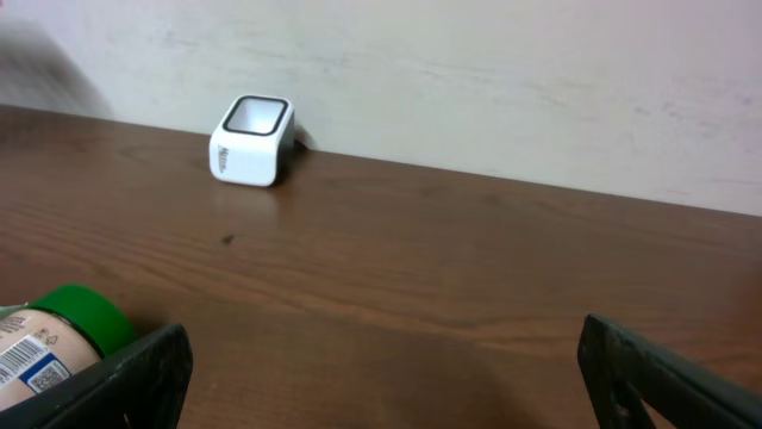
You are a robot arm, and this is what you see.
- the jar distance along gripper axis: 90 millimeters
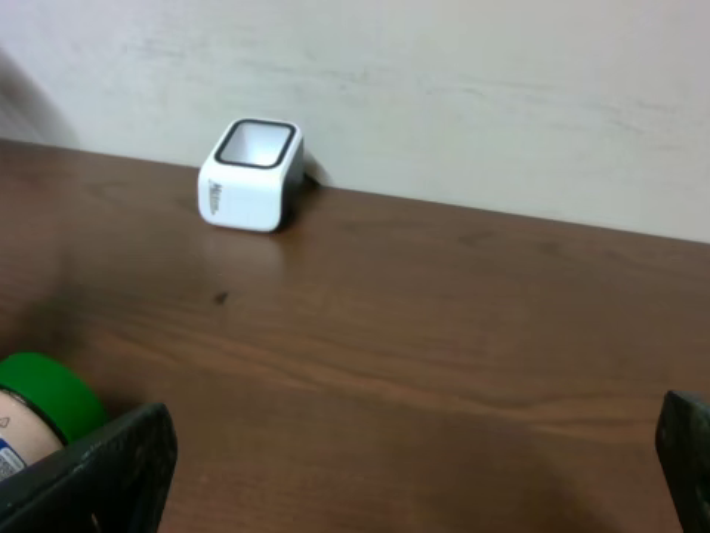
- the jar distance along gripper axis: 95 millimeters
